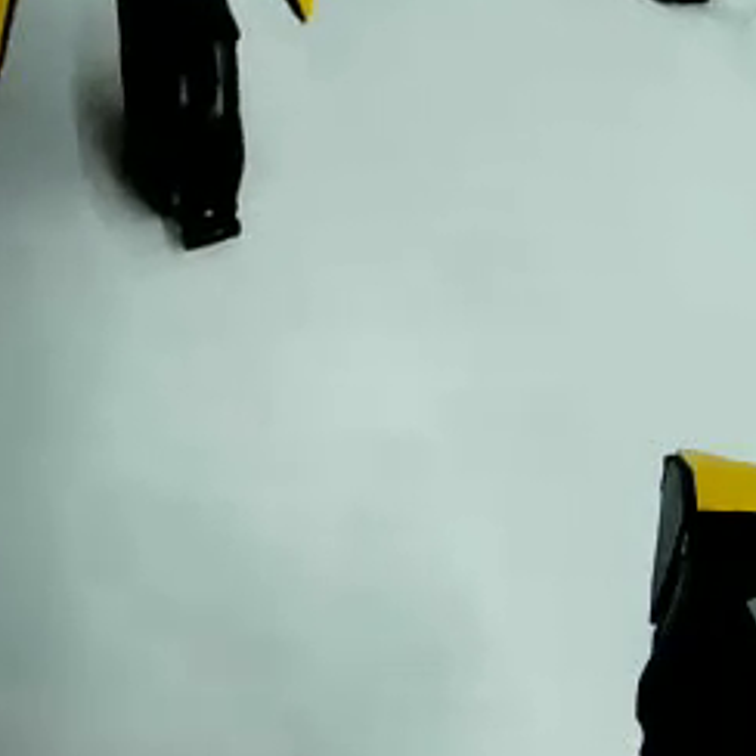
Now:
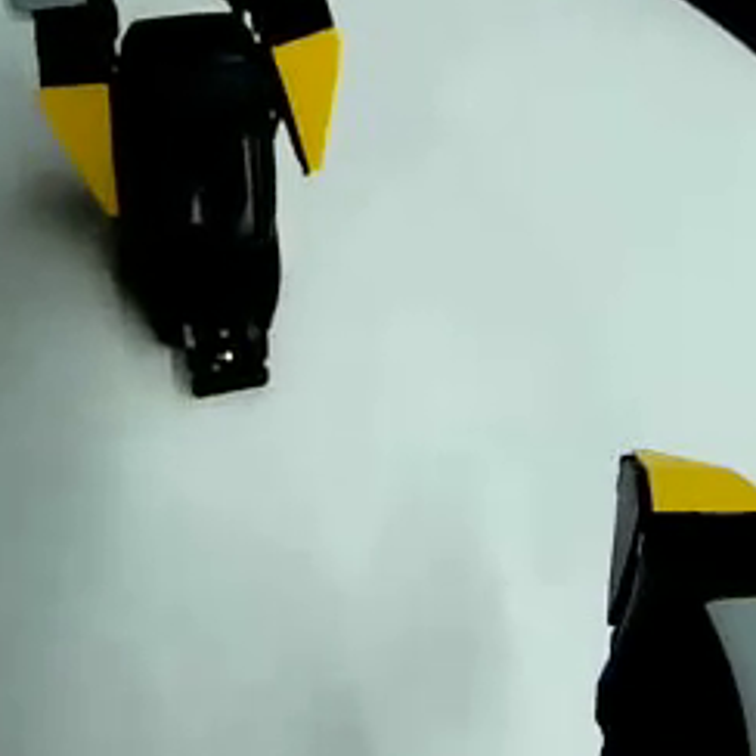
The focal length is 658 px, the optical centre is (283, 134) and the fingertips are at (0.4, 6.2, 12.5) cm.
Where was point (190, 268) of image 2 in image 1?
[176, 142]
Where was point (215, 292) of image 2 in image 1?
[197, 169]
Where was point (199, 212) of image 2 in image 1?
[186, 93]
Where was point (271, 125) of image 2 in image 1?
[235, 36]
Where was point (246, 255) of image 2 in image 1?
[218, 132]
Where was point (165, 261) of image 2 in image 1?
[156, 150]
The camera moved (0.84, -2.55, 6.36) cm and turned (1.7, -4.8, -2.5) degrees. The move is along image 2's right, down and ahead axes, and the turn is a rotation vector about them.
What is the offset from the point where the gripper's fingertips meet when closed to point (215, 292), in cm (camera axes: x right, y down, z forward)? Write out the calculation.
Same point in image 1: (197, 169)
Lens distortion: small
Corrected for the turn = (197, 169) rotated by (-1.7, 4.8, 2.5) degrees = (251, 186)
Disparity in y = 186 - 292 = -106 px
Pixels from centre = 186 - 134 = 52 px
Depth = (focal length * move down - pixels from centre * move ahead) / disparity = (658 * (-2.55) - 52 * 6.36) / (-106) = (-1677.9 - 330.72) / (-106) = -2008.62 / (-106) = 18.9 cm
Right of the camera = (x - centre x) * depth / focal length = (215 - 283) * 18.9 / 658 = -2.0 cm
Down from the camera = (y - centre y) * depth / focal length = (292 - 134) * 18.9 / 658 = 4.5 cm
From the fingertips = (right, down, depth) - fingertips = (-2.0, 4.5, 18.9) - (0.4, 6.2, 12.5) = (-2.4, -1.7, 6.4) cm
Would closing now pinch that exact spot? no
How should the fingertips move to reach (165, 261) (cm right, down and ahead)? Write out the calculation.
Same point in image 1: (156, 150)
Lens distortion: small
Corrected for the turn = (156, 150) rotated by (-1.7, 4.8, 2.5) degrees = (211, 165)
Disparity in y = 165 - 261 = -96 px
Pixels from centre = 165 - 134 = 31 px
Depth = (focal length * move down - pixels from centre * move ahead) / disparity = (658 * (-2.55) - 31 * 6.36) / (-96) = (-1677.9 - 197.16) / (-96) = -1875.06 / (-96) = 19.5 cm
Right of the camera = (x - centre x) * depth / focal length = (165 - 283) * 19.5 / 658 = -3.5 cm
Down from the camera = (y - centre y) * depth / focal length = (261 - 134) * 19.5 / 658 = 3.8 cm
From the fingertips = (right, down, depth) - fingertips = (-3.5, 3.8, 19.5) - (0.4, 6.2, 12.5) = (-3.9, -2.4, 7.0) cm
Would closing now pinch that exact spot? no
